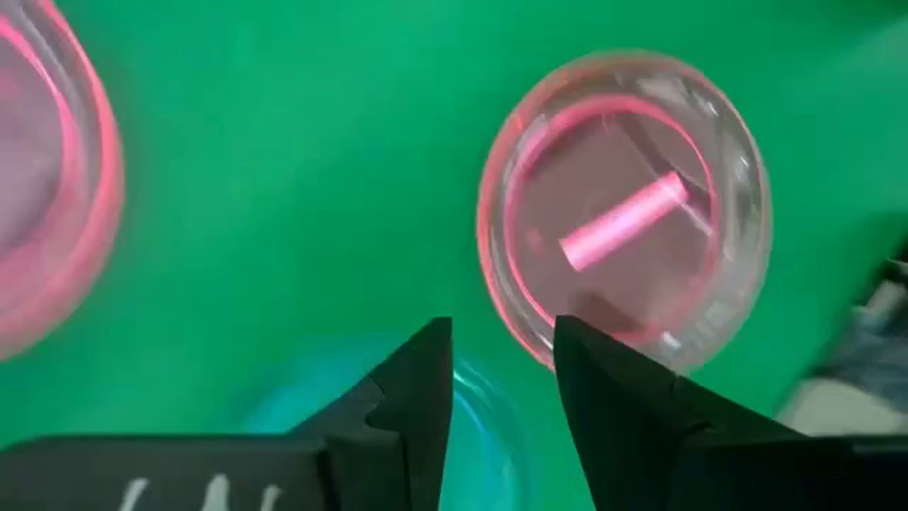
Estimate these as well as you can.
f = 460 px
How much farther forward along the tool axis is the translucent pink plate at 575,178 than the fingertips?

13.1 centimeters

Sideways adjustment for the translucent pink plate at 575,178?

right: 4.7 centimeters

